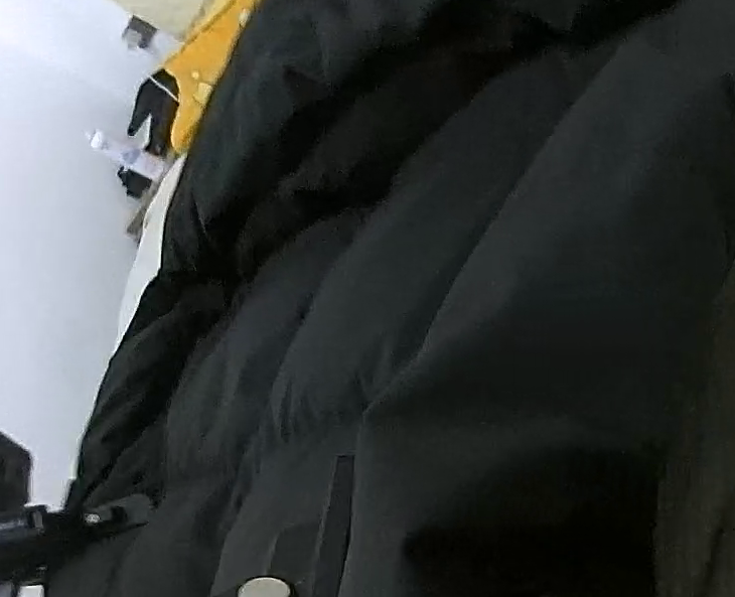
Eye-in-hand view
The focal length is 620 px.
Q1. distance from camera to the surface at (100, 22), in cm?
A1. 153.8

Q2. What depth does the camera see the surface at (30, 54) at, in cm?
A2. 165.2

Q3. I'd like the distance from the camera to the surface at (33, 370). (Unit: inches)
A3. 55.8

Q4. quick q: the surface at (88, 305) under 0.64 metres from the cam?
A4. No.

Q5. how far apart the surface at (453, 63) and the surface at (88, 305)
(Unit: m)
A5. 1.517

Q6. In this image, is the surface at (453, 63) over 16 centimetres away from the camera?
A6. Yes.

